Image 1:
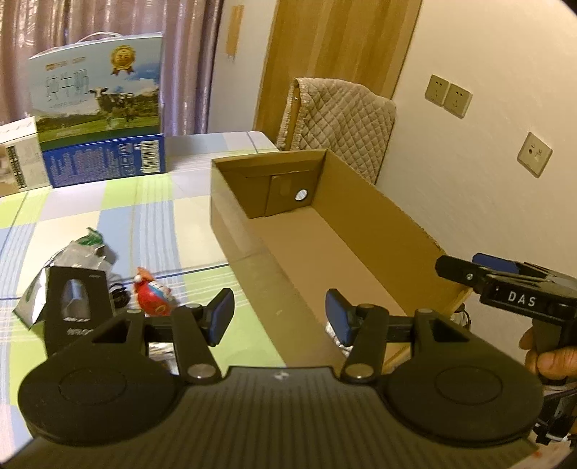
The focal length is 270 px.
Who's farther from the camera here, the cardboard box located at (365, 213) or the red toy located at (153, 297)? cardboard box
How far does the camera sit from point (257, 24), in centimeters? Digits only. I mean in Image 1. 65.5
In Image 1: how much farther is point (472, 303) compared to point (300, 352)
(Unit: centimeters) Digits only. 43.6
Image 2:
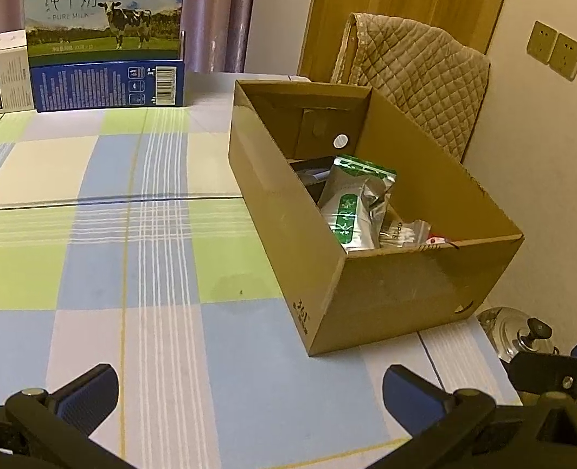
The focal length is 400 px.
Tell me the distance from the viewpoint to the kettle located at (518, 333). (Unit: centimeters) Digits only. 64.5
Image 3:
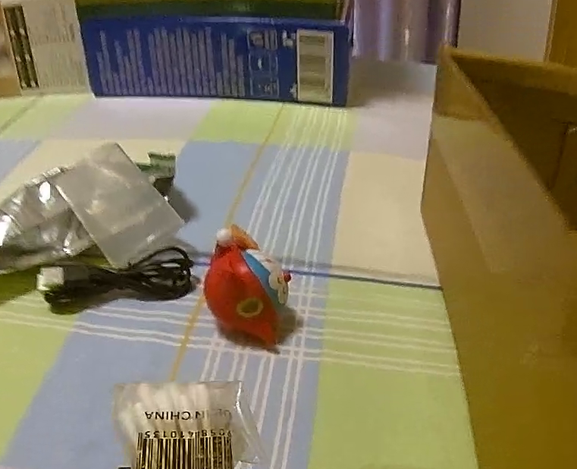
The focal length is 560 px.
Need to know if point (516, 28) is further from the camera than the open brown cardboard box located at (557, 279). Yes
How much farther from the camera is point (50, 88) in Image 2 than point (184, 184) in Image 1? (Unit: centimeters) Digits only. 8.0
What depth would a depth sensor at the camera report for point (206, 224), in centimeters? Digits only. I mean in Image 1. 45.2
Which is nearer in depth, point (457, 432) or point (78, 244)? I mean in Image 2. point (457, 432)
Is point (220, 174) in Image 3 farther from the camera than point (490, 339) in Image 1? No
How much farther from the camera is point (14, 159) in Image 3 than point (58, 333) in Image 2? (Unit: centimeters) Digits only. 16.4
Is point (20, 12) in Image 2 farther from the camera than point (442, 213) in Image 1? Yes
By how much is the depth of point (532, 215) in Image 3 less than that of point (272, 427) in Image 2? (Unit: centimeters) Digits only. 10.4
